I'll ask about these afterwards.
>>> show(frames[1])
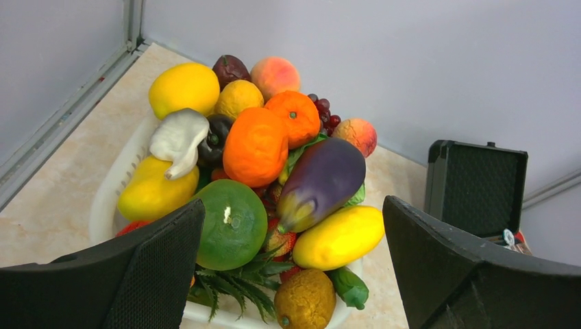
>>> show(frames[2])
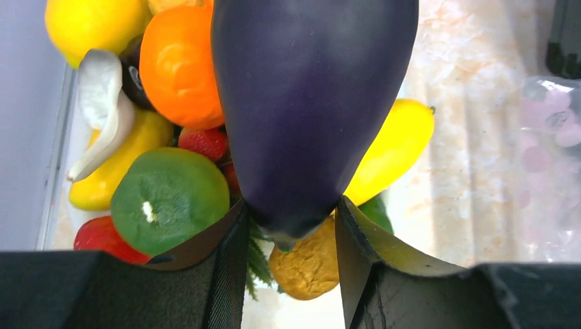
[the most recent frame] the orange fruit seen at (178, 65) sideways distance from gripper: 72 mm left
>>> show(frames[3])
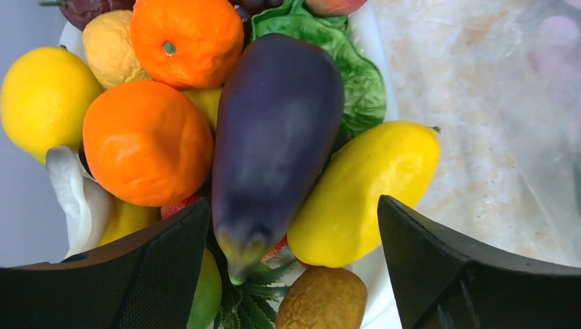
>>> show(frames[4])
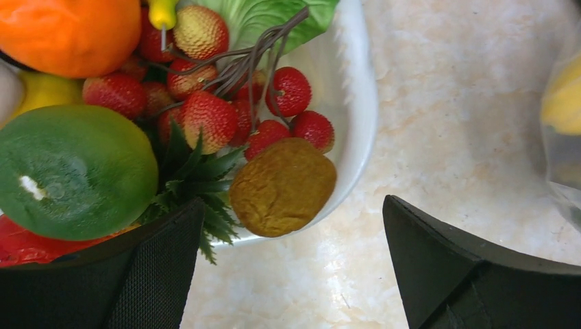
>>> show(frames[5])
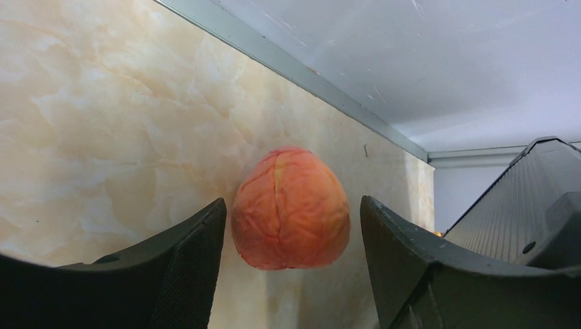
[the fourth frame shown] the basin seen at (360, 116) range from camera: 199 mm
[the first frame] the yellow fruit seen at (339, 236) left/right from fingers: 44 mm right
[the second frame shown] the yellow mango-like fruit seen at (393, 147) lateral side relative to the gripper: right
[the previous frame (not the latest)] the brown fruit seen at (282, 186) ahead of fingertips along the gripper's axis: 16 mm
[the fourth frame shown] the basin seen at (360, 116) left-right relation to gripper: right
